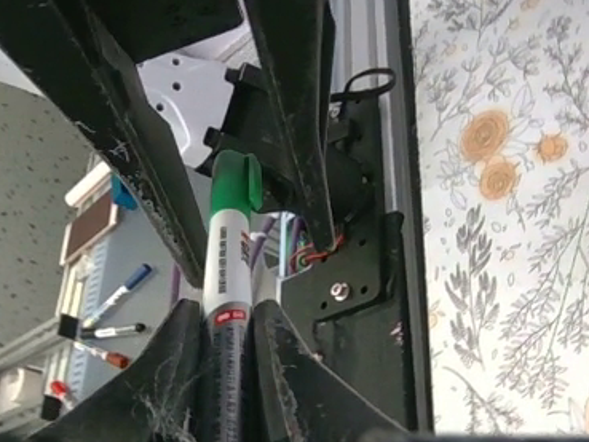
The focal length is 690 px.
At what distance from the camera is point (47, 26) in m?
0.155

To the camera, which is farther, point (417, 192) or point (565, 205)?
point (417, 192)

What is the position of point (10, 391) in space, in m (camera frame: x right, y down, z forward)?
(-0.400, 0.240, 0.934)

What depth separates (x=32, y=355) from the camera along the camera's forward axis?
904mm

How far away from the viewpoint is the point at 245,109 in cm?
46.7

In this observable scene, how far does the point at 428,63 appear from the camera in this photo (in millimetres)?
572

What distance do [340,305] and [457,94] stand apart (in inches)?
7.16

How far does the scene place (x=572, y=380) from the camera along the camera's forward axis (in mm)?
385

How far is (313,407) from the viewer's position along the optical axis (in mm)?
86

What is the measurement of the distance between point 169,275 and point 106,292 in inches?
5.52

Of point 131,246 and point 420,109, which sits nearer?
point 420,109

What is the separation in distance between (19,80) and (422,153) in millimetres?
296

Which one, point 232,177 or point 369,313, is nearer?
point 232,177

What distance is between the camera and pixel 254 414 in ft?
0.275

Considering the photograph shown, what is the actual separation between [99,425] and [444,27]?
55.1cm

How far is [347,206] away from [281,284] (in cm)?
9.6

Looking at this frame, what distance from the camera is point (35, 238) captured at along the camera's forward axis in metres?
2.322

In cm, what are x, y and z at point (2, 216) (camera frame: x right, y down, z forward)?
(-100.7, -1.7, 229.2)

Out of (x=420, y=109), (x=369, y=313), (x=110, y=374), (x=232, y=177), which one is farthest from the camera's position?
(x=110, y=374)

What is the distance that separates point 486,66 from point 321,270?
19.8cm

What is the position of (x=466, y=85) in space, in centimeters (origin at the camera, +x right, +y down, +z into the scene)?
(12.7, -10.2, 53.1)

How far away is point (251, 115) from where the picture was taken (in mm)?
467

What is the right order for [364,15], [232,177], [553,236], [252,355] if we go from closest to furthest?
[252,355], [232,177], [553,236], [364,15]
